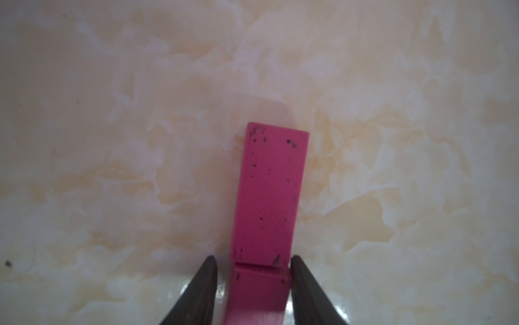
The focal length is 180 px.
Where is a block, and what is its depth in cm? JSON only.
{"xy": [272, 239], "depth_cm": 7.7}
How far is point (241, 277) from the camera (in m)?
0.08
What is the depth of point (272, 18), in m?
0.09
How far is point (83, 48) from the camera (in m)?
0.08
